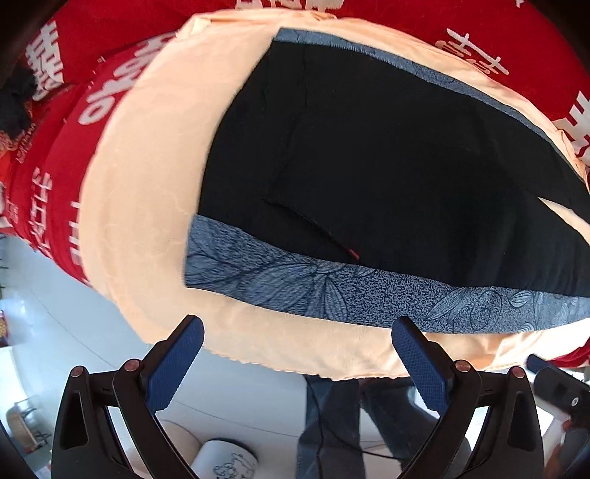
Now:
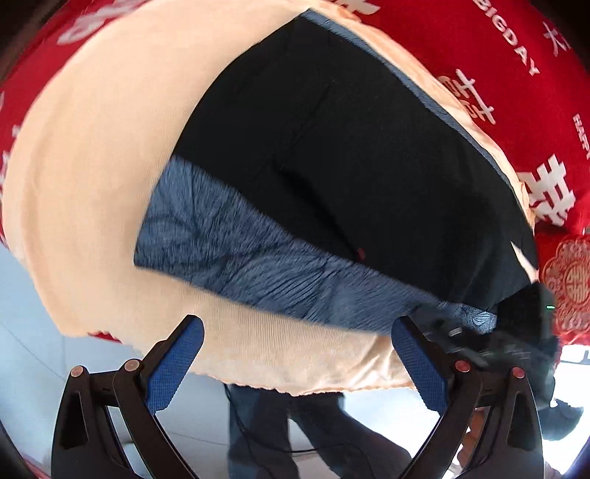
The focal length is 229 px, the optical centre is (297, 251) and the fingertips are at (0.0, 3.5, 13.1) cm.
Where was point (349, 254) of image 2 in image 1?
[344, 257]
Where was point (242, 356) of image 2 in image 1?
[281, 347]
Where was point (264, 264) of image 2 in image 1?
[268, 274]
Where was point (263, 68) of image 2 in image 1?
[248, 114]
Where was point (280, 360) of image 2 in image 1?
[312, 349]
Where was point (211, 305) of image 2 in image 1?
[244, 309]
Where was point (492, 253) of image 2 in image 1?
[516, 226]
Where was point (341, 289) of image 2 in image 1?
[332, 289]
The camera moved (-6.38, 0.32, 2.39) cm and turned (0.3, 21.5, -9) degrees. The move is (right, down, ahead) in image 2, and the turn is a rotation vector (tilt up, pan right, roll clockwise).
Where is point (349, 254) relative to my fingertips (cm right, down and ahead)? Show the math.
Same point in image 1: (344, 257)
Lens distortion: small
With the camera's turn undone = (344, 257) rotated by (-0.3, -21.5, 9) degrees = (256, 259)
Parallax in x = 256 - 349 = -93 px
Pixels from centre = 256 - 297 = -41 px
Depth = (focal length · move right - pixels from centre · move ahead) / parallax = (229 · (-6.38) - (-41) · 2.39) / (-93) = (-1461.02 - (-97.99)) / (-93) = -1363.03 / (-93) = 14.7 cm
Right of the camera = (x - centre x) · depth / focal length = (349 - 297) · 14.7 / 229 = 3.3 cm
Down from the camera = (y - centre y) · depth / focal length = (254 - 251) · 14.7 / 229 = 0.2 cm
Offset = (right, down, depth) - fingertips = (3.3, 0.2, 14.7) - (0.0, 3.5, 13.1) = (3.3, -3.3, 1.6) cm
Would the fingertips close on that exact spot? no
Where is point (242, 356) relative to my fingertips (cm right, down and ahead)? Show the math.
Same point in image 1: (281, 347)
Lens distortion: noticeable, but triangulation still works here
With the camera's turn undone = (281, 347) rotated by (-0.3, -21.5, 9) degrees = (170, 349)
Parallax in x = 170 - 242 = -72 px
Pixels from centre = 170 - 297 = -127 px
Depth = (focal length · move right - pixels from centre · move ahead) / parallax = (229 · (-6.38) - (-127) · 2.39) / (-72) = (-1461.02 - (-303.53)) / (-72) = -1157.49 / (-72) = 16.1 cm
Right of the camera ≈ -4.3 cm
Down from the camera ≈ 8.2 cm
Offset = (right, down, depth) - fingertips = (-4.3, 8.2, 16.1) - (0.0, 3.5, 13.1) = (-4.3, 4.7, 3.0) cm
Would the fingertips close on that exact spot? no
